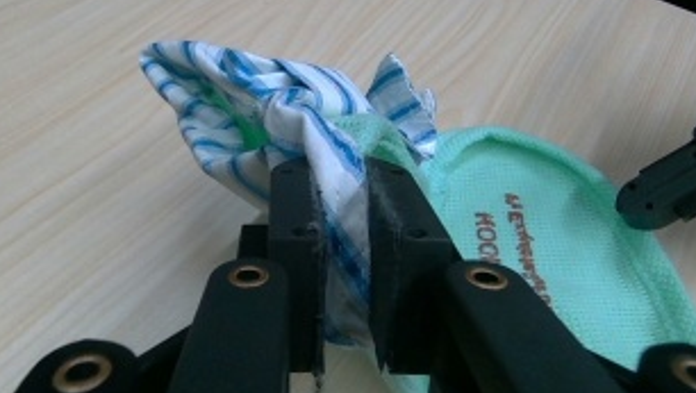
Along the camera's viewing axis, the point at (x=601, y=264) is 252 millimeters out.
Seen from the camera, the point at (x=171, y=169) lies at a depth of 243 millimeters.
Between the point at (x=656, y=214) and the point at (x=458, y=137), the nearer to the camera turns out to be the point at (x=656, y=214).
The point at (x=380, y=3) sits 348 millimeters from the camera.
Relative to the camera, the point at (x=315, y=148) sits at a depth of 99 millimeters.
